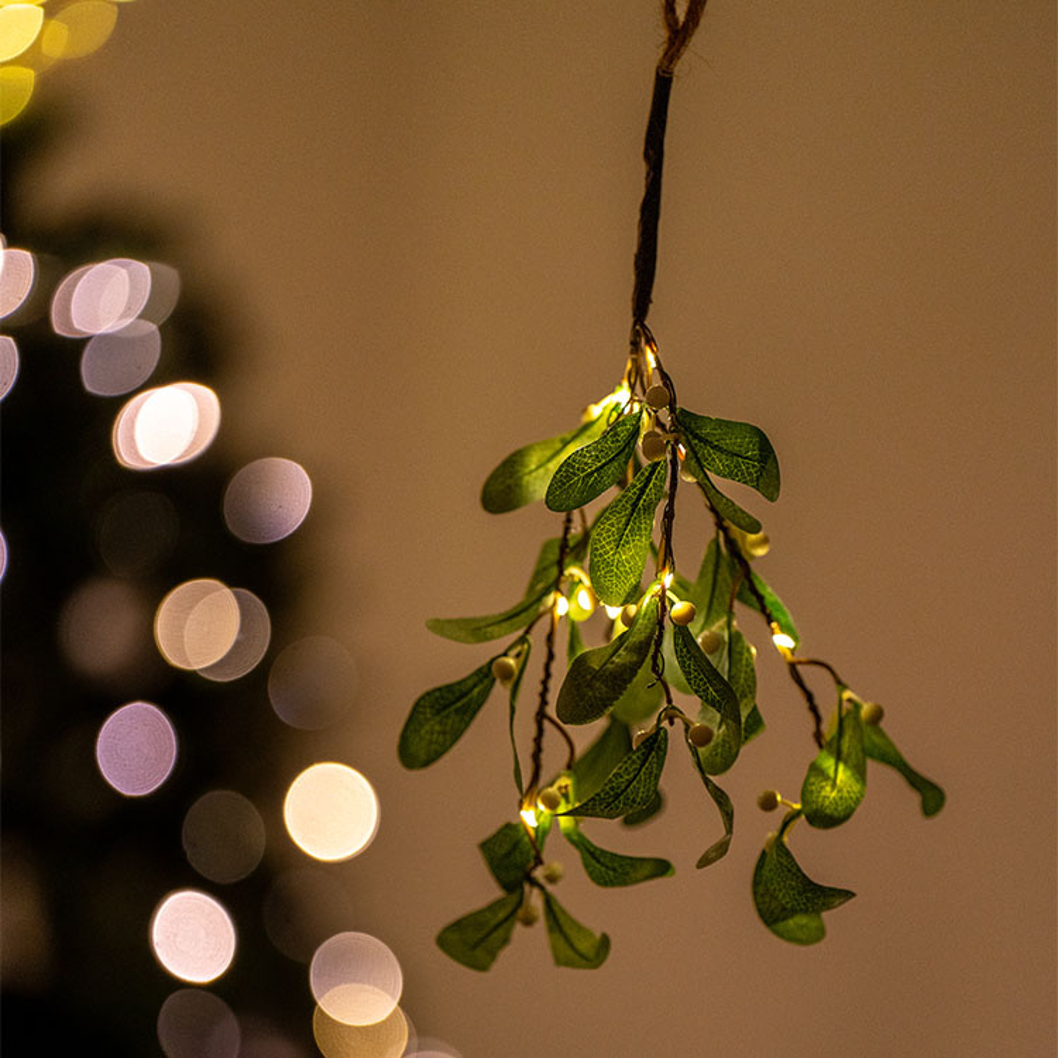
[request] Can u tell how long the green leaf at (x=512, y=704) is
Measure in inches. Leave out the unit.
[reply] 2.2
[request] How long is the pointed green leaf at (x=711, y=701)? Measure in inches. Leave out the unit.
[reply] 1.8
